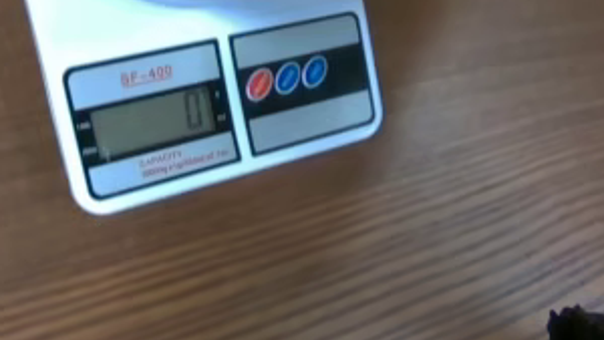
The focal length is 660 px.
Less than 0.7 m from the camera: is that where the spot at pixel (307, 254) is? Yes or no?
yes
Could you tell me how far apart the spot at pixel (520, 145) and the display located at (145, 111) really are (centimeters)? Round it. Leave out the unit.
22
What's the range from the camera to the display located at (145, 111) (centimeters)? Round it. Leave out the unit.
27
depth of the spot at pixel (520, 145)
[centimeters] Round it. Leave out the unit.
38
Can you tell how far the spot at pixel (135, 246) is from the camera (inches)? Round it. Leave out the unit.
11
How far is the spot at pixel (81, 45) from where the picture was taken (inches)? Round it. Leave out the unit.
10
